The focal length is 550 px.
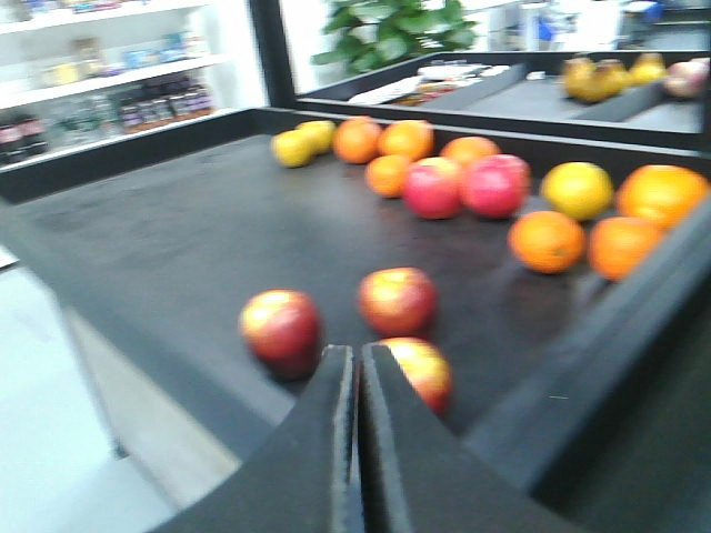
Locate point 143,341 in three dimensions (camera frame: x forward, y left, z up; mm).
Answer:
(560, 211, -92)

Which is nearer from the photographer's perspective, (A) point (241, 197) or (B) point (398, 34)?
(A) point (241, 197)

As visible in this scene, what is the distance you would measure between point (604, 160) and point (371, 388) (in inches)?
35.41

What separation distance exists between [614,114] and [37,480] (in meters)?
1.646

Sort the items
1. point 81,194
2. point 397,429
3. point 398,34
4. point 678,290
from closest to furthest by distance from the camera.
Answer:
point 397,429, point 678,290, point 81,194, point 398,34

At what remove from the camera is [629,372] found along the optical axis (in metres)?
0.419

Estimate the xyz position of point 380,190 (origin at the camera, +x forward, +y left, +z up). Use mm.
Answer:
(959, -49, 106)

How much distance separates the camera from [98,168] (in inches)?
50.21

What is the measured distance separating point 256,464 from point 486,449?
31.6 cm

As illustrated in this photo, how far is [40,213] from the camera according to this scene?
109.7 centimetres

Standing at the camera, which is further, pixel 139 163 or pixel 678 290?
pixel 139 163

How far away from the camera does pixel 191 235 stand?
91.4cm

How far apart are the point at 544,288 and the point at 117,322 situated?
19.15 inches

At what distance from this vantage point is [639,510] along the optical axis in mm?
378

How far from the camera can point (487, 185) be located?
2.594ft

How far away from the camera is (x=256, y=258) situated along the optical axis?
0.813m

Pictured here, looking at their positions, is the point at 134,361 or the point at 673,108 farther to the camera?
the point at 673,108

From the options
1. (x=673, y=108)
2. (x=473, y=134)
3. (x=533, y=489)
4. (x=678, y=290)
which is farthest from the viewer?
(x=673, y=108)

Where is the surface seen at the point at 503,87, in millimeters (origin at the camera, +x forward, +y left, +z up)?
(1679, -460, 500)

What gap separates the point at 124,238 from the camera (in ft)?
3.079

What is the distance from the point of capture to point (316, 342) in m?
0.532

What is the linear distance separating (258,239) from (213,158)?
55.1 centimetres

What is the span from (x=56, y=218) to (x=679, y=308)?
3.389 ft
